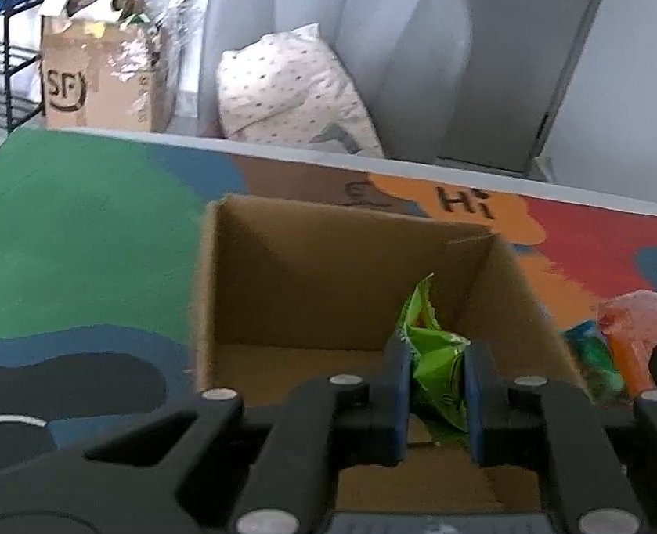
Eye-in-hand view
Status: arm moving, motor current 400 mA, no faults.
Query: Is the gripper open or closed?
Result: Closed on a packet.
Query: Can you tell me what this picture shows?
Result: A black gripper holds a shiny green packet over an open cardboard box on a colourfully painted table, with a spotted cushion and another cardboard box in the background.
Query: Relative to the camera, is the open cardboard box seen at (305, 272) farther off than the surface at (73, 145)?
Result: no
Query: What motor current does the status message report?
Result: The motor current is 400 mA.
